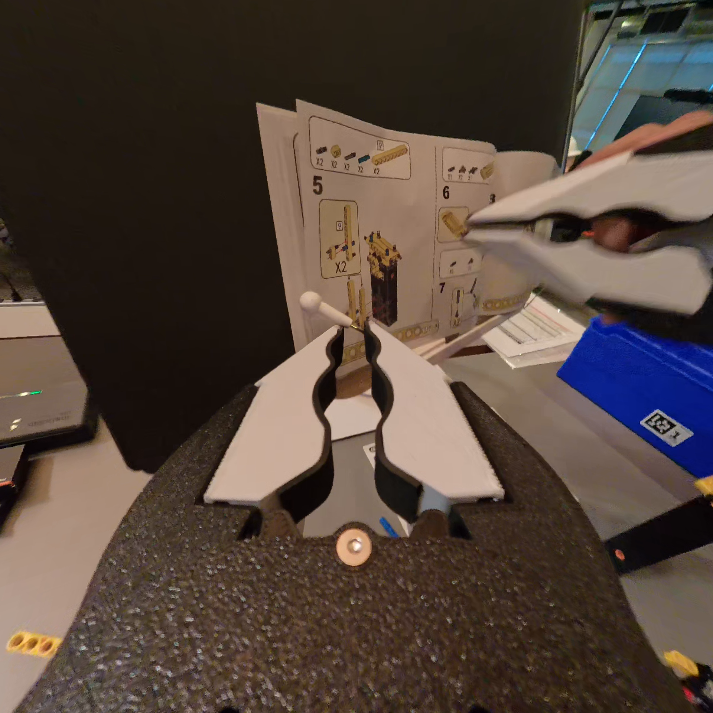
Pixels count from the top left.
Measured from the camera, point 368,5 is 0.132 metres away.
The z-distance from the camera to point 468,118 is 0.182 metres.
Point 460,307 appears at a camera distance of 0.225 metres.
